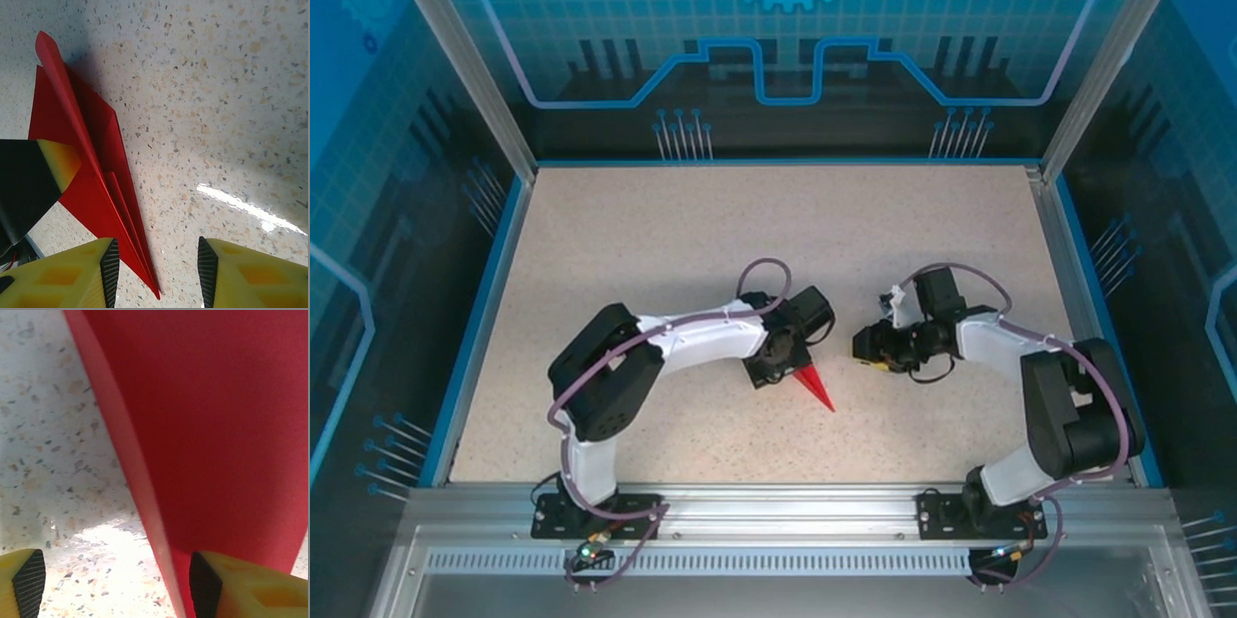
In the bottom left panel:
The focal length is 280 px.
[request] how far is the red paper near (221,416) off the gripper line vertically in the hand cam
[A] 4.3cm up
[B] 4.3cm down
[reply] [A]
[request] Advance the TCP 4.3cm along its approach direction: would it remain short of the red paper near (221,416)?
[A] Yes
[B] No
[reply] [B]
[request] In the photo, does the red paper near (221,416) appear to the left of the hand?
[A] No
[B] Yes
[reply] [A]
